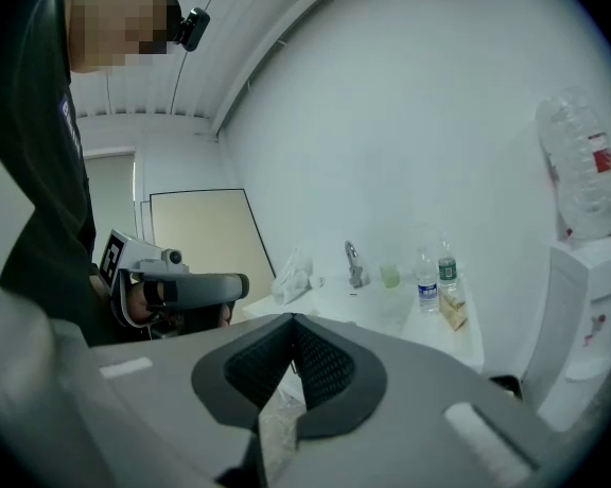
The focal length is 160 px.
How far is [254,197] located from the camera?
1.494 m

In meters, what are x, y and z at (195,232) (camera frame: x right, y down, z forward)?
(-0.915, -0.084, 1.173)

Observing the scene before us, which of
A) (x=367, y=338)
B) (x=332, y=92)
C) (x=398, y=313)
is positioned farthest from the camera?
(x=332, y=92)

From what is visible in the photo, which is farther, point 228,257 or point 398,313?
point 228,257

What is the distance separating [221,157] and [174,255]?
2132 mm

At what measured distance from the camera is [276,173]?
1201mm

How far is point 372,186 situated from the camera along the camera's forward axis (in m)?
0.741

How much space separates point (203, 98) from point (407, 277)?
259.2cm

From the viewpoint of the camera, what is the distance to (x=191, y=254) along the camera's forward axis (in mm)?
1110

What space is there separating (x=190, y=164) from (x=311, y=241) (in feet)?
5.479

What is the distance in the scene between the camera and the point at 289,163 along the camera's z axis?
1.089 m

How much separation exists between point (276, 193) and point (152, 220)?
105.4 centimetres

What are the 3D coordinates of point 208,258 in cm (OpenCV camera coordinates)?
(-79.2, 12.5, 118.7)

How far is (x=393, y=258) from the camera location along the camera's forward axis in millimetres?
753

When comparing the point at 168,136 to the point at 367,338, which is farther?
the point at 168,136

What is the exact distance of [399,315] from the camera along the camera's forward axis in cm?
60.7

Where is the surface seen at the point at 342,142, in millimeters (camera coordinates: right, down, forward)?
(208, -561, 785)

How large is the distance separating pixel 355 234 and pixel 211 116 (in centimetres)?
240.1

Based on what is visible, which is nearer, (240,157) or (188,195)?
(188,195)

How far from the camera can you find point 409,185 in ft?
2.039

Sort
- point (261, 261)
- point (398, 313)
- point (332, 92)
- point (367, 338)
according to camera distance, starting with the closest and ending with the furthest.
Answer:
point (367, 338)
point (398, 313)
point (332, 92)
point (261, 261)

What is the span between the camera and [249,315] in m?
0.846

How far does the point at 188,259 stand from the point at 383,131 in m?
1.526
